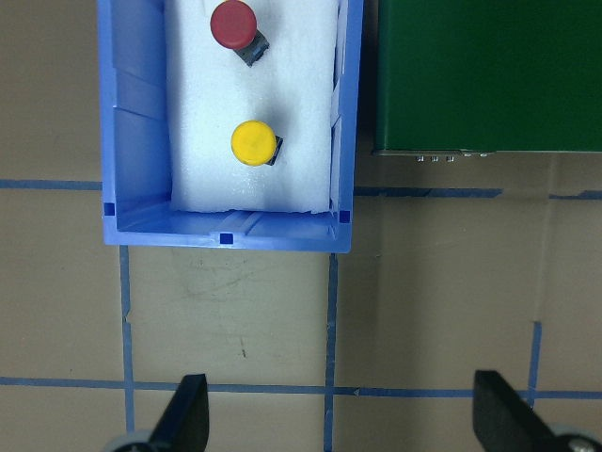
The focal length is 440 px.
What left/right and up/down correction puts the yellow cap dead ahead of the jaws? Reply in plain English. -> That's 5.6 cm to the left and 10.8 cm up.
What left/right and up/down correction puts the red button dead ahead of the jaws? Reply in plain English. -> That's 7.2 cm to the left and 20.5 cm up.
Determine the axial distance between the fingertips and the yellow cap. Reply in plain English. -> Around 22.3 cm forward.
